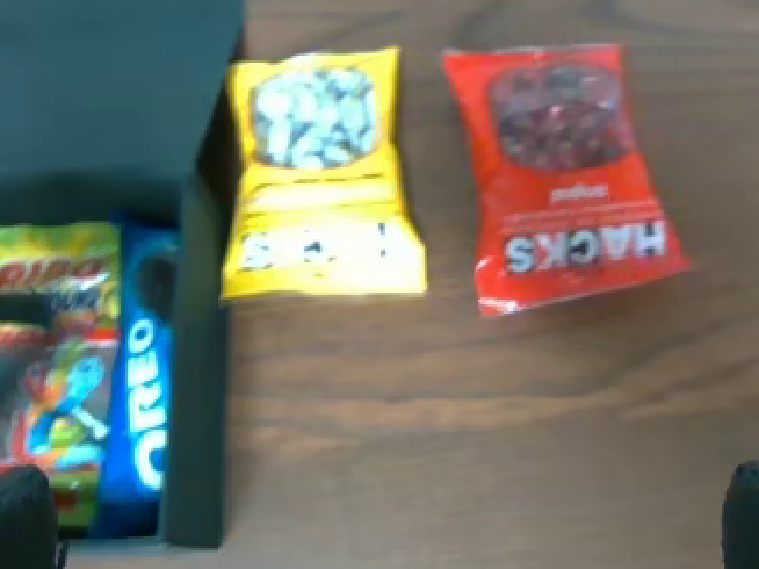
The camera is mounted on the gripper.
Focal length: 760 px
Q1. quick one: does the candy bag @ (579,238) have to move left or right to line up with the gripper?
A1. left

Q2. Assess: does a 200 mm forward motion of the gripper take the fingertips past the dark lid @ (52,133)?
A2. no

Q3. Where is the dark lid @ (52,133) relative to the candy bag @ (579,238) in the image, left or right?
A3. left

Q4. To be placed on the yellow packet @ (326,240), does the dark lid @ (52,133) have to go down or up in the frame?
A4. down

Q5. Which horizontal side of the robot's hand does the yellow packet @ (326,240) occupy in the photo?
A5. left

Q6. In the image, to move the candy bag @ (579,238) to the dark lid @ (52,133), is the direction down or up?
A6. up

